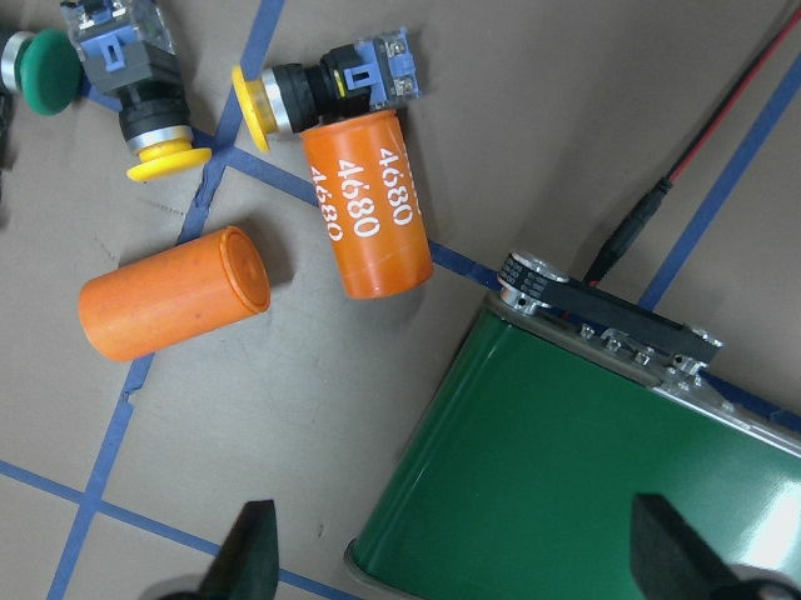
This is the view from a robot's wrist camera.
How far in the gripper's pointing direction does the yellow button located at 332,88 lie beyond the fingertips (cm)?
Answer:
10.8 cm.
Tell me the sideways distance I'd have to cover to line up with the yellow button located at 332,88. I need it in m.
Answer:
Left: 0.044 m.
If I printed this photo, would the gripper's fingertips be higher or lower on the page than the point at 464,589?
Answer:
Higher.
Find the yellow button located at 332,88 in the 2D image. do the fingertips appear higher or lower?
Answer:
Lower.
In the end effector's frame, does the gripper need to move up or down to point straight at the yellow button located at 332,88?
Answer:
Up.
